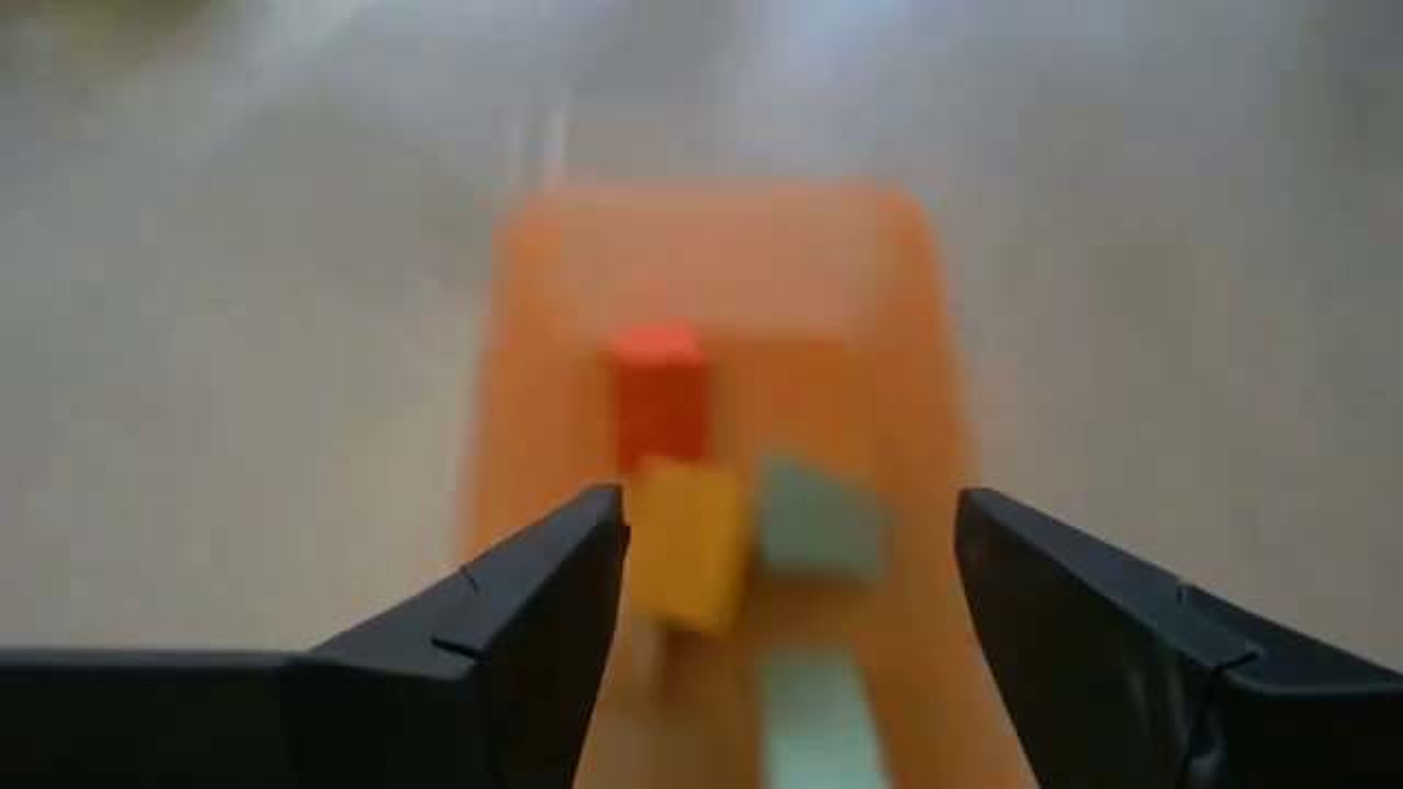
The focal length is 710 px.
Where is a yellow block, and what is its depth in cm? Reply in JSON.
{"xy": [689, 524], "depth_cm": 20.0}
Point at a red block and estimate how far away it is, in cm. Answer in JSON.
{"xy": [660, 369], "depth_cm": 25.0}
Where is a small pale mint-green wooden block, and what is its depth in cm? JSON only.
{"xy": [820, 733], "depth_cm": 18.8}
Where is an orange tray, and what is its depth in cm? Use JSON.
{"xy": [792, 264], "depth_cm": 23.7}
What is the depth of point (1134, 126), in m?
0.32
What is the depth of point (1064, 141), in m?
0.31
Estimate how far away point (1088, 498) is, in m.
0.24
